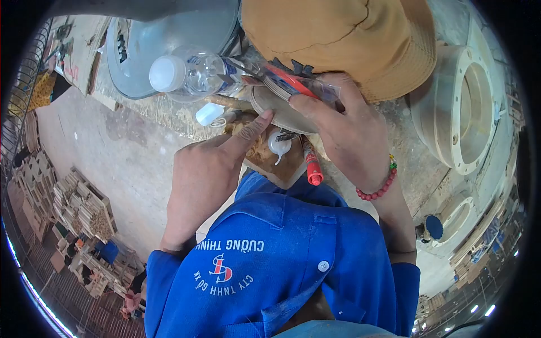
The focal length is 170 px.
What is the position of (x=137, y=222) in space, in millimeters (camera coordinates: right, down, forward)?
(-1866, 756, 1959)

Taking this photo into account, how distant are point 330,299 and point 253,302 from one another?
2.98 inches

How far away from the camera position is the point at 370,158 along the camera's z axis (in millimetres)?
142

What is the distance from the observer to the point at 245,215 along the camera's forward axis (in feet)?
0.612

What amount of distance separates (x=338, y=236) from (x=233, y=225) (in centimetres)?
11.7

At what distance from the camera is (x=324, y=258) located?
0.520 ft

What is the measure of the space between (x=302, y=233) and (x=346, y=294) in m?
0.085

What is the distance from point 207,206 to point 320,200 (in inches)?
8.11

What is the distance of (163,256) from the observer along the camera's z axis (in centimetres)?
21.8

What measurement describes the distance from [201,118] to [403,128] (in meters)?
0.441

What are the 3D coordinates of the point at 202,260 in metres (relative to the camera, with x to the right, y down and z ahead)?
(-0.069, 0.100, 0.164)

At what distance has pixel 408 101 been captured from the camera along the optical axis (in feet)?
0.876

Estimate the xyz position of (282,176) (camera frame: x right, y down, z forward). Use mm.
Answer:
(32, 10, 313)

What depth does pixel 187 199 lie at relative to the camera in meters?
0.173

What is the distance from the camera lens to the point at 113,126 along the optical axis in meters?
1.199

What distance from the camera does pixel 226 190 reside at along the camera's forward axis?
0.609 feet

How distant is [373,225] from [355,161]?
0.359 feet

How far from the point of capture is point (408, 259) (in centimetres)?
20.3
